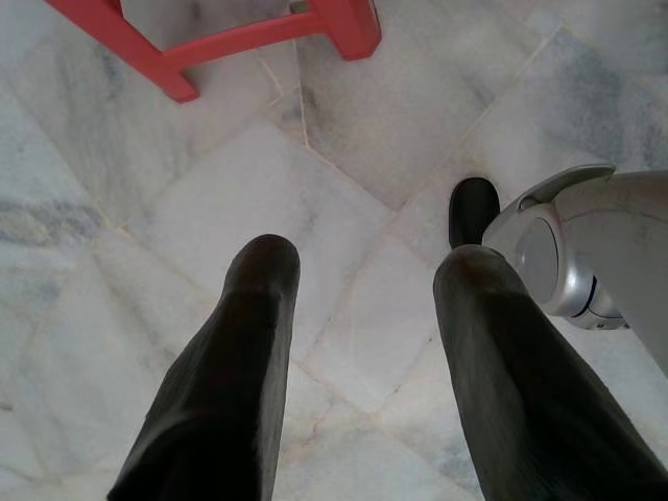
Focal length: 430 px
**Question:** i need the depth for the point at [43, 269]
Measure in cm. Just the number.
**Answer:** 73.9

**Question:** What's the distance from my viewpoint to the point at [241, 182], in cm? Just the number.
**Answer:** 66.1

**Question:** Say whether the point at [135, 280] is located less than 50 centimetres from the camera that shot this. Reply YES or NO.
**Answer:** NO

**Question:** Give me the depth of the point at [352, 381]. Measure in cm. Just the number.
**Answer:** 67.2

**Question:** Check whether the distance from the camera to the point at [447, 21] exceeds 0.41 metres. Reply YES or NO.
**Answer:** YES

